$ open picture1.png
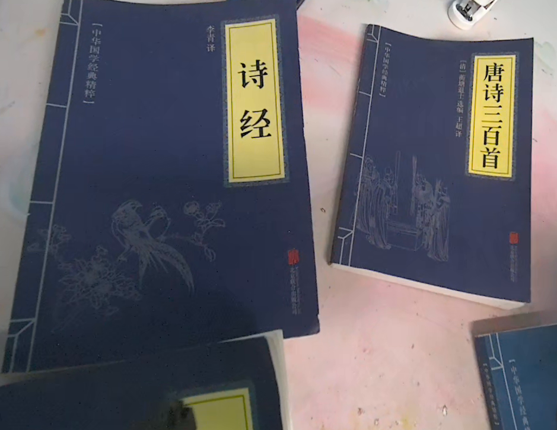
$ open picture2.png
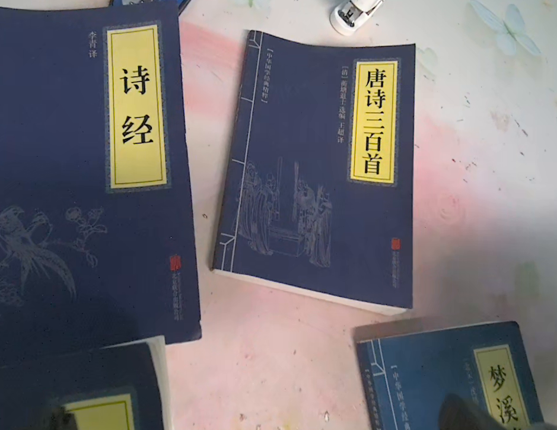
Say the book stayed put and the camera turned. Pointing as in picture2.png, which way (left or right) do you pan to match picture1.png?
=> left
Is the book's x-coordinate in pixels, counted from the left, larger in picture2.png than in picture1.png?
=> no
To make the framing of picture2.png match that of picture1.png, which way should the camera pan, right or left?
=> left
